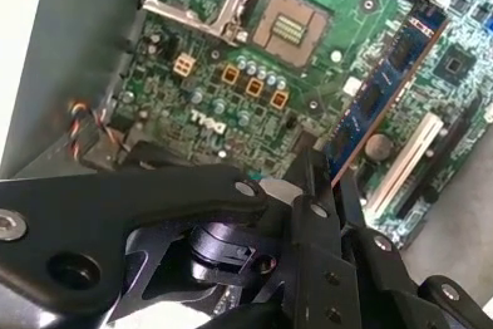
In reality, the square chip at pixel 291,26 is 0.040 m wide.
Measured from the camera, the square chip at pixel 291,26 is 0.324 m away.
